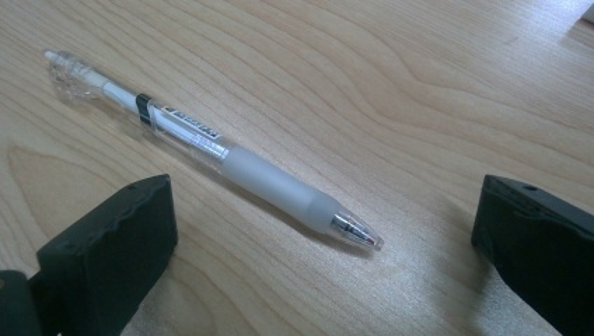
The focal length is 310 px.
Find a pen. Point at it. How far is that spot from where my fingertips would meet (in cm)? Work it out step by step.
Where the fingertips would meet: pixel (320, 185), depth ~ 11.2 cm
Pen: pixel (310, 206), depth ~ 9.1 cm
Forward = object depth - fingertip depth = 9.1 - 11.2 = -2.1 cm
Right of the fingertips ~ -0.5 cm
Down from the fingertips ~ 0.5 cm
Straight-line distance = sqrt(forward**2 + right**2 + down**2) = sqrt((-2.1)**2 + (-0.5)**2 + 0.5**2) = 2.2 cm
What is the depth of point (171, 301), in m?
0.088
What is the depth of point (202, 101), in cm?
12.1
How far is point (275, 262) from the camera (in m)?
0.093
